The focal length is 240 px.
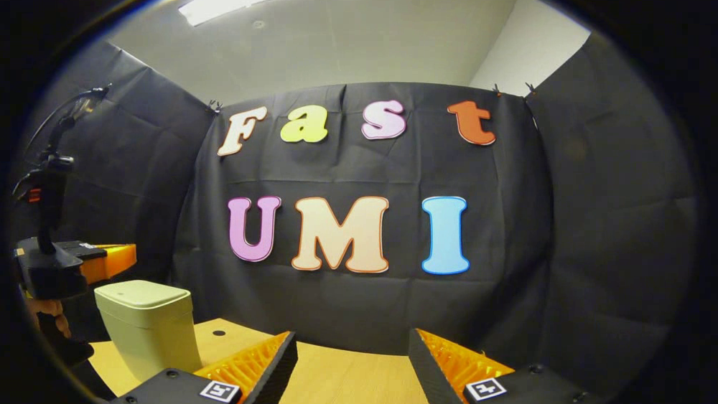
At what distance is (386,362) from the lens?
577mm

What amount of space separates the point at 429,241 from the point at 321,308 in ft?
1.46

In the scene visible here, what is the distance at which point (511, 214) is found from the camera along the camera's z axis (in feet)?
2.29

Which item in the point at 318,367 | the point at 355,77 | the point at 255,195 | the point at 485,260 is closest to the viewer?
the point at 318,367

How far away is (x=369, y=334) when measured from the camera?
0.66 meters

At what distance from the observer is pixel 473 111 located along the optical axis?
0.95 metres

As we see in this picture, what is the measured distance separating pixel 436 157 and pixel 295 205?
0.57m

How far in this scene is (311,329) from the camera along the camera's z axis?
703 millimetres

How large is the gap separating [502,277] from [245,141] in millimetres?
1368

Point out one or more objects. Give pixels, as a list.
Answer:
- pale green bin (146, 325)

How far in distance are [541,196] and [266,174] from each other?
113.3 cm

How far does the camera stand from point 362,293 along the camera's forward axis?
70.6 centimetres

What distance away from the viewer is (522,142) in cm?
81.8

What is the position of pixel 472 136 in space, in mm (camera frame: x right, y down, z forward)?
(467, -332, 886)

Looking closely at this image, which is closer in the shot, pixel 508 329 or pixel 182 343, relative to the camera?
pixel 182 343

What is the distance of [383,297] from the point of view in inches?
27.10

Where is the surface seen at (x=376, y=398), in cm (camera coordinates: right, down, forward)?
(5.1, 51.4, 36.7)

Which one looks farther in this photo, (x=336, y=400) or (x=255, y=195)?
(x=255, y=195)
